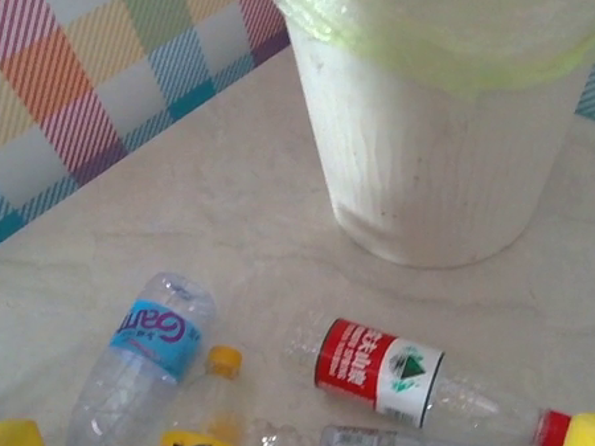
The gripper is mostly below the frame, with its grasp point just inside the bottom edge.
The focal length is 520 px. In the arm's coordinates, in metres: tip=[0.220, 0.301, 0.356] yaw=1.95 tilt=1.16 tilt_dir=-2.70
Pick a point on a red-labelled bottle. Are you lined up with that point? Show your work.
Red-labelled bottle: at (386, 372)
Where the gripper would land if it went straight down: below the image
Gap right in the image ≈ 0.029 m
Gap up in the image ≈ 0.149 m
Image right, in the arm's axes = (cos(yaw), sin(yaw)) = (cos(1.95), sin(1.95)) = (-0.370, 0.929)
Image up, in the arm's axes = (-sin(yaw), cos(yaw)) = (-0.929, -0.370)
Move = gap right × image right + gap up × image up = 0.029 × (-0.370, 0.929) + 0.149 × (-0.929, -0.370) = (-0.149, -0.028) m
Target = tip + move = (0.220, 0.301) + (-0.149, -0.028) = (0.071, 0.273) m
Distance to move = √((-0.149)² + (-0.028)²) = 0.152 m
Lined up (within 0.02 m)? 0.152 ≥ 0.02, so no
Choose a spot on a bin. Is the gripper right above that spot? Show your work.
Bin: at (446, 181)
Where the gripper would land if it went straight down: below the image
Gap right in the image ≈ 0.090 m
Gap up in the image ≈ 0.269 m
Image right, in the arm's axes = (cos(yaw), sin(yaw)) = (cos(1.95), sin(1.95)) = (-0.370, 0.929)
Image up, in the arm's axes = (-sin(yaw), cos(yaw)) = (-0.929, -0.370)
Move = gap right × image right + gap up × image up = 0.090 × (-0.370, 0.929) + 0.269 × (-0.929, -0.370) = (-0.283, -0.016) m
Target = tip + move = (0.220, 0.301) + (-0.283, -0.016) = (-0.063, 0.285) m
Distance to move = √((-0.283)² + (-0.016)²) = 0.283 m
Lined up (within 0.02 m)? 0.283 ≥ 0.02, so no
